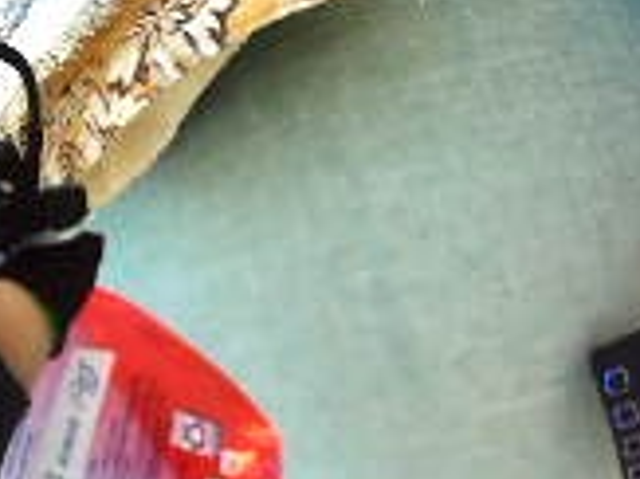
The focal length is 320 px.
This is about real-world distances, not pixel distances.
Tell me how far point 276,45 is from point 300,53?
15 mm

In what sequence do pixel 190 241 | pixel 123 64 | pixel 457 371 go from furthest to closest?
pixel 190 241, pixel 457 371, pixel 123 64

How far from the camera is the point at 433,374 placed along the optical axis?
136mm

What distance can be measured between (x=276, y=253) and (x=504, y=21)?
15.9 centimetres

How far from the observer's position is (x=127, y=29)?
114mm

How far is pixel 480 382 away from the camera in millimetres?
129

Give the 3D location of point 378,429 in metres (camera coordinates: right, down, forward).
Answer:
(0.031, 0.099, 0.147)

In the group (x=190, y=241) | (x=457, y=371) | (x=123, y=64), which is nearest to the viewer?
(x=123, y=64)

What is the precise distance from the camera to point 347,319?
0.147m

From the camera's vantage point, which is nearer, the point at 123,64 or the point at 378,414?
the point at 123,64

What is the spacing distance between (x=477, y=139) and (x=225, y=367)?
17.5 cm

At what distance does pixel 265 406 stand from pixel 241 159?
0.136 metres

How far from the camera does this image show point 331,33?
0.450 ft

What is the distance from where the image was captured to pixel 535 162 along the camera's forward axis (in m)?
0.116

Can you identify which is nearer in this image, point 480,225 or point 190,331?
point 480,225

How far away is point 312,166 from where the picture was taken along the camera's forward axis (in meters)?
0.146

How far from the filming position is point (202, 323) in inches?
6.82

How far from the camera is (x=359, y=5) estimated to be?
0.433 feet

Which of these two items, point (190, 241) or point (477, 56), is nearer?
point (477, 56)

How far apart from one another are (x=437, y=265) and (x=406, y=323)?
0.030 metres

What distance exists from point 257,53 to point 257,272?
115 mm

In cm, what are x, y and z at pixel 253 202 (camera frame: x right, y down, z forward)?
(-3.3, -1.9, 15.6)

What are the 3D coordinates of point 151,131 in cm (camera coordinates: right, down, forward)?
(-8.4, -5.6, 14.2)
